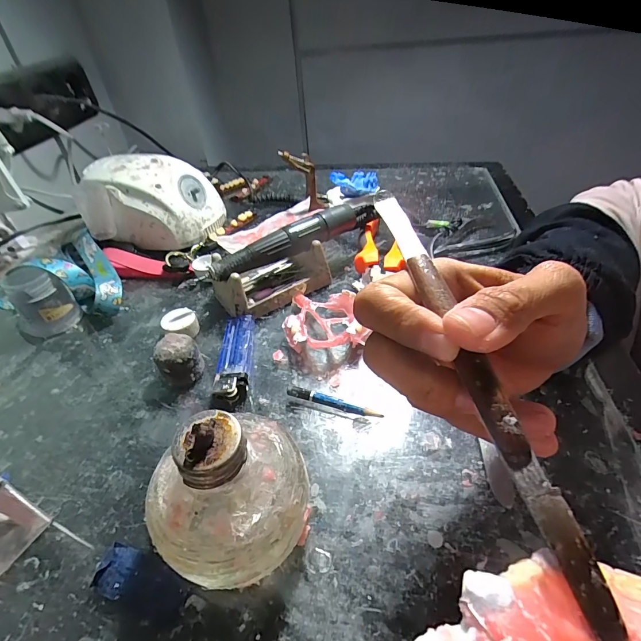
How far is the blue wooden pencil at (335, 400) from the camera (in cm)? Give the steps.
Opposite edges: (287, 388), (382, 417)
Real span across the line of sight ≈ 6.7 cm
Apparent span = √((382 - 287)² + (417 - 388)²) = 99 px
Focal length ≈ 370 px
Distance from the camera = focal length × real span / apparent span = 370 × 6.7 / 99 = 25.0 cm
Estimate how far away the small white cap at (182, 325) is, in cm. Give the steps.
Opposite edges: (160, 323), (199, 323)
Real span across the line of sight ≈ 3.3 cm
Apparent span = 199 - 160 = 39 px
Distance from the camera = focal length × real span / apparent span = 370 × 3.3 / 39 = 31.3 cm
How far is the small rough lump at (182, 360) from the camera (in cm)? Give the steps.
Opposite edges: (178, 333), (178, 388)
Real span across the line of sight ≈ 4.0 cm
Apparent span = 388 - 333 = 55 px
Distance from the camera = focal length × real span / apparent span = 370 × 4.0 / 55 = 26.9 cm
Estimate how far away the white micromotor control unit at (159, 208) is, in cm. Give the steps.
Opposite edges: (74, 198), (225, 205)
Real span across the line of sight ≈ 17.2 cm
Apparent span = √((225 - 74)² + (205 - 198)²) = 151 px
Distance from the camera = focal length × real span / apparent span = 370 × 17.2 / 151 = 42.1 cm
